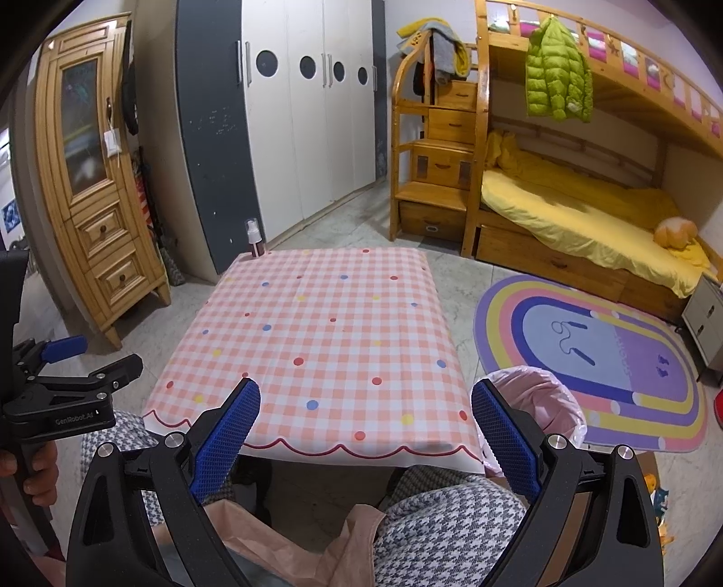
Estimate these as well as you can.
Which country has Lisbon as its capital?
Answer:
Lisbon is the capital of Portugal.
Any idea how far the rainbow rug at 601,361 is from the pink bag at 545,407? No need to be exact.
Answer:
654 mm
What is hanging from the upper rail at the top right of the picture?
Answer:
It is a bright green puffer jacket.
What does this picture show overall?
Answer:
A bedroom seen from behind gripper jaws, with a covered table in the middle, wardrobes, a bed and a rug on the floor.
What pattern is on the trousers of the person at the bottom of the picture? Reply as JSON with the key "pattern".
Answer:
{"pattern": "houndstooth"}
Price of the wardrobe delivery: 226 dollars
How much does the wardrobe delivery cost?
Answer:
The wardrobe delivery costs 226 dollars.
